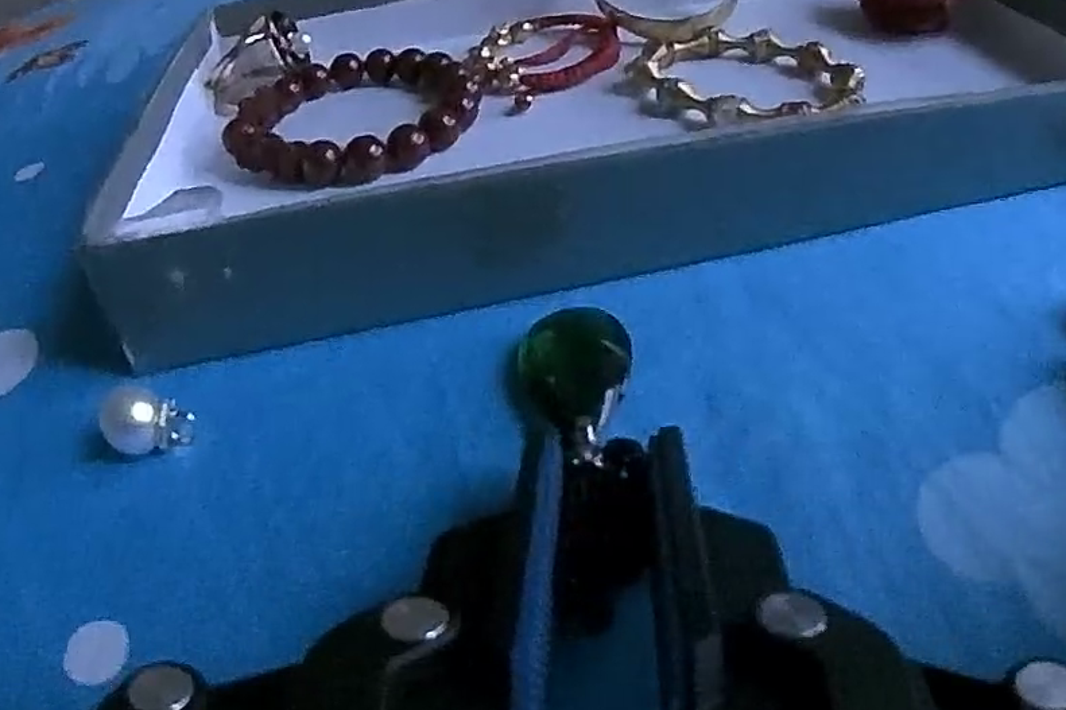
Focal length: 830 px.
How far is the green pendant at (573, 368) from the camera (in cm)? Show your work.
Physical span ≈ 2.3 cm
Edges: (535, 415), (615, 317)
Span in pixels = √((615 − 535)² + (415 − 317)²) = 127 px
Depth = focal length × physical span ÷ span in pixels = 830 × 2.3 ÷ 127 = 15.0 cm
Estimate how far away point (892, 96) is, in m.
0.25
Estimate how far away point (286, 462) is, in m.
0.14
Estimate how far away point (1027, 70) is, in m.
0.26
